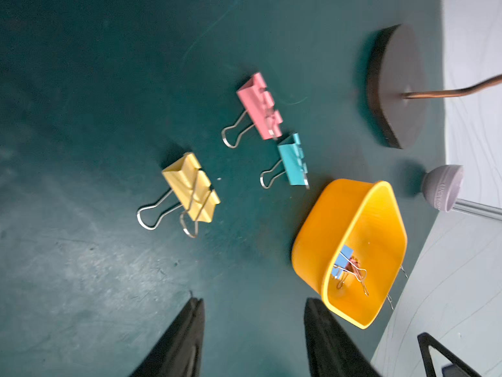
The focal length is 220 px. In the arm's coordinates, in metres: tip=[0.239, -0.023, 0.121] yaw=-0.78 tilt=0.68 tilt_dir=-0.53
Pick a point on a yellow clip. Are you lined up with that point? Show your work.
Yellow clip: pixel (191, 186)
Going straight down, the gripper lands at: (172, 218)
Gap right in the picture ≈ 0.013 m
Gap up in the picture ≈ 0.025 m
Picture right, in the arm's axes = (cos(yaw), sin(yaw)) = (cos(-0.78), sin(-0.78)) = (0.711, -0.703)
Picture up, in the arm's axes = (-sin(yaw), cos(yaw)) = (0.703, 0.711)
Move = gap right × picture right + gap up × picture up = 0.013 × (0.711, -0.703) + 0.025 × (0.703, 0.711) = (0.027, 0.009) m
Goal = tip + move = (0.239, -0.023) + (0.027, 0.009) = (0.266, -0.014) m
Distance to move = √(0.027² + 0.009²) = 0.028 m
Lined up (within 0.02 m)? 0.028 ≥ 0.02, so no
